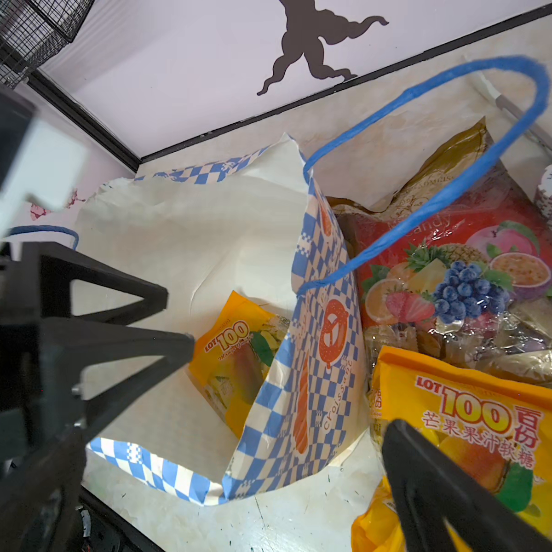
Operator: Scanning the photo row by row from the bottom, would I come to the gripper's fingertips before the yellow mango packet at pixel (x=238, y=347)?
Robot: yes
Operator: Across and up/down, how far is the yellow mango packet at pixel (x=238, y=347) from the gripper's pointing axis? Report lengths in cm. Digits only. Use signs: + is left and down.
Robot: (-1, 19)
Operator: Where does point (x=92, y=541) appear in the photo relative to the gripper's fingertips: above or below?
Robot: below
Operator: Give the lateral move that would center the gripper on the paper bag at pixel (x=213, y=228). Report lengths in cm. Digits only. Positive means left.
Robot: 2
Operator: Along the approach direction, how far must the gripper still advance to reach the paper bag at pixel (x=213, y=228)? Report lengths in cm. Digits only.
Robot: 34
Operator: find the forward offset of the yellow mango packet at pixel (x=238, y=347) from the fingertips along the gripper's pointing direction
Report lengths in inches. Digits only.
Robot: 10
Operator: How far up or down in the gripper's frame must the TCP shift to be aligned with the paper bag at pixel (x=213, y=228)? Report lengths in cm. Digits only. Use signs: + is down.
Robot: 7
